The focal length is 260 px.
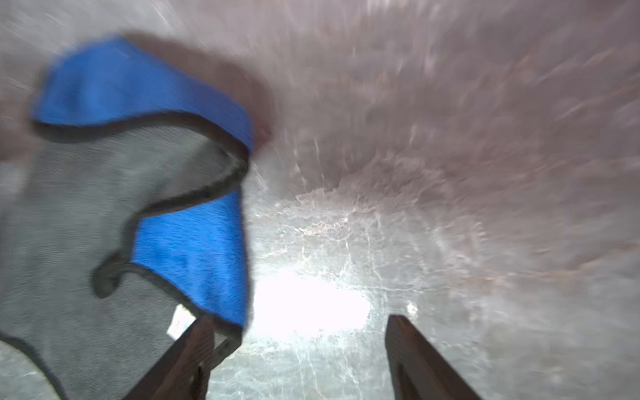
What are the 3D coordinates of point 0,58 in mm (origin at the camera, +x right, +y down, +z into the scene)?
(-256, -106, 181)

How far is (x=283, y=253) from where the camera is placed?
189 millimetres

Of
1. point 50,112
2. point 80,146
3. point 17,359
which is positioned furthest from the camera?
point 17,359

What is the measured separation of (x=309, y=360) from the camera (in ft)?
0.64

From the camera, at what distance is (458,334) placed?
7.48 inches

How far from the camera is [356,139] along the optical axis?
0.587 ft

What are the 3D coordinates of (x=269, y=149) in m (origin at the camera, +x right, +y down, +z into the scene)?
(-0.036, -0.034, 0.181)

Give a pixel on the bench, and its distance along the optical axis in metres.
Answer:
(307, 310), 0.193 metres

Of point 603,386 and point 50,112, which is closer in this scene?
point 50,112

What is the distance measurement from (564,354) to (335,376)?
5.79 inches

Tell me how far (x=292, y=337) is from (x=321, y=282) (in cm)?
4.4

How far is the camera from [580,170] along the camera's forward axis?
0.579ft

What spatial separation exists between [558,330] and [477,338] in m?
0.05

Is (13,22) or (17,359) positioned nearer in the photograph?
(13,22)

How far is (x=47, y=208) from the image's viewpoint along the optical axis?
7.56 inches

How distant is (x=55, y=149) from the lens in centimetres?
18.7

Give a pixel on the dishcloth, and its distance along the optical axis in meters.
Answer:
(59, 212), 0.192 meters

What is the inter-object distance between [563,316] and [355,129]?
6.79 inches

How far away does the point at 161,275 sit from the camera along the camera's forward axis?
187 millimetres
